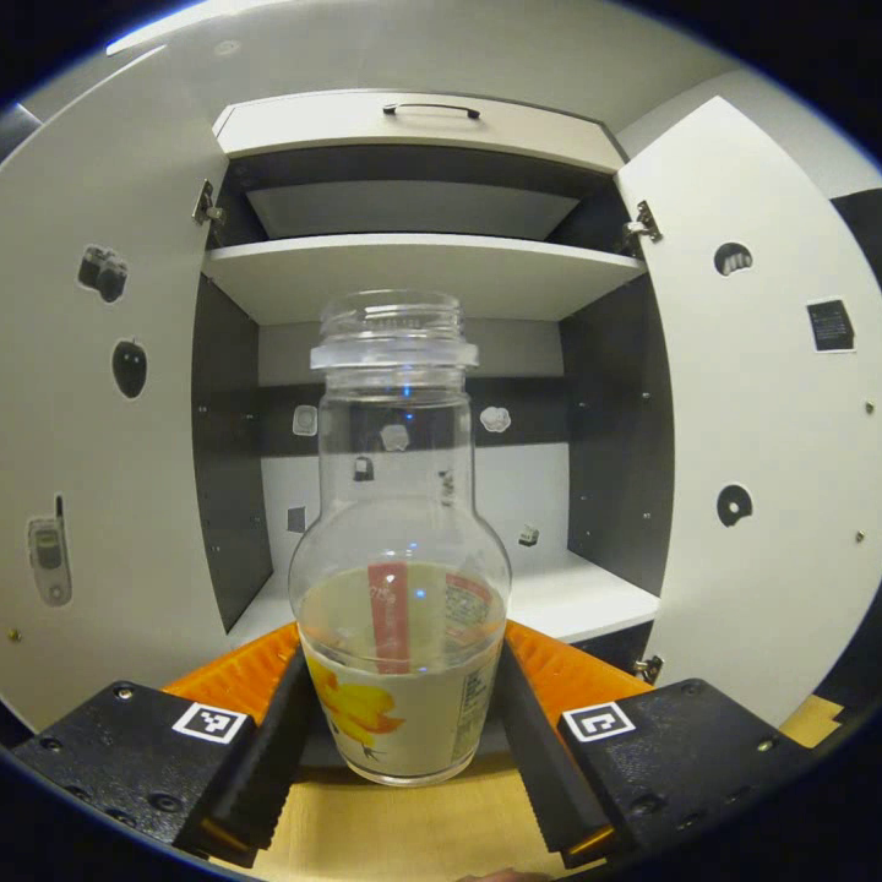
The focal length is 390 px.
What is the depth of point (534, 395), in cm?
61.5
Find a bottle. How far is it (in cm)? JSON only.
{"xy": [398, 577], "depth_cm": 8.9}
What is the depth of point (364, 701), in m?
0.091
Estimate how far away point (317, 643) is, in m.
0.094
